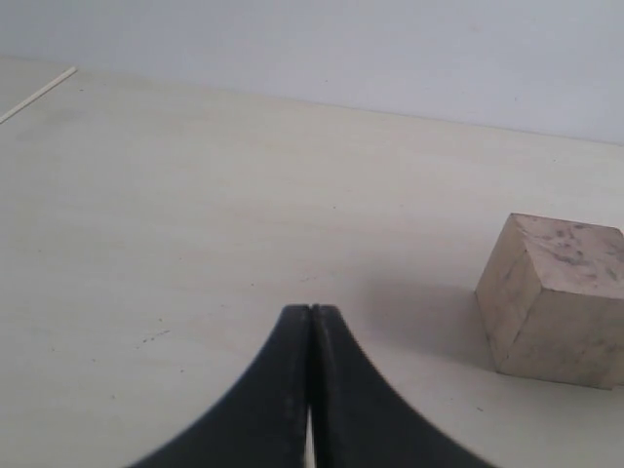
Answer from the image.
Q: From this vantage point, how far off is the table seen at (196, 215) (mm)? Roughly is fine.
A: 431
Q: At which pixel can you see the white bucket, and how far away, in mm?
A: Not in frame
